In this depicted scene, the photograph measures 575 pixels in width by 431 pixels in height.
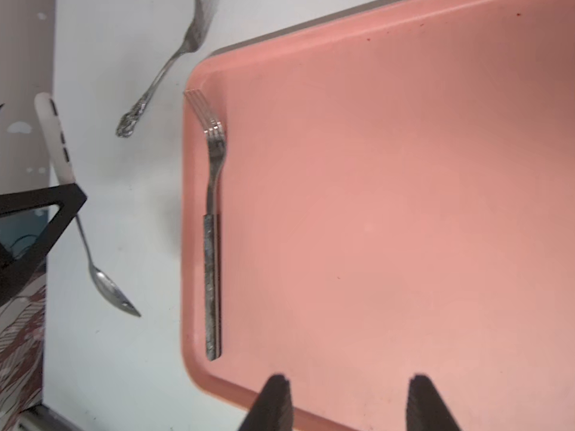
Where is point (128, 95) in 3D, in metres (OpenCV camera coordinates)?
(-0.174, -0.127, 0.469)

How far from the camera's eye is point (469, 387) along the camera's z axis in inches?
9.08

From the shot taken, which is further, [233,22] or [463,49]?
[233,22]

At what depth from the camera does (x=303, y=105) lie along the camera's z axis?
0.987 feet

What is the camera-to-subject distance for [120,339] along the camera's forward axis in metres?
0.49

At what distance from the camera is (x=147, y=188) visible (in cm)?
44.8

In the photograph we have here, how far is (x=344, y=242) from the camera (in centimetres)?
28.2

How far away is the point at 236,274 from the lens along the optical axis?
1.168ft

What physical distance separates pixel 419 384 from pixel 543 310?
152 millimetres

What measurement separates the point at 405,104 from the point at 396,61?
1.11 inches

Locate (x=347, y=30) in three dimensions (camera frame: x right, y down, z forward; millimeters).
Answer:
(42, -122, 268)

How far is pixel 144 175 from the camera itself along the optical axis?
1.481 feet

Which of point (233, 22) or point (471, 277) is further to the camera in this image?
point (233, 22)

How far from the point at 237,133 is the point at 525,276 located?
0.24 m

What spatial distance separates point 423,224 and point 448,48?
0.10 m

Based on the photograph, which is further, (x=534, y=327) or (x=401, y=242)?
(x=401, y=242)

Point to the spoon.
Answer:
(83, 240)

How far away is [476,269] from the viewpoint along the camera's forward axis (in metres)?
0.22
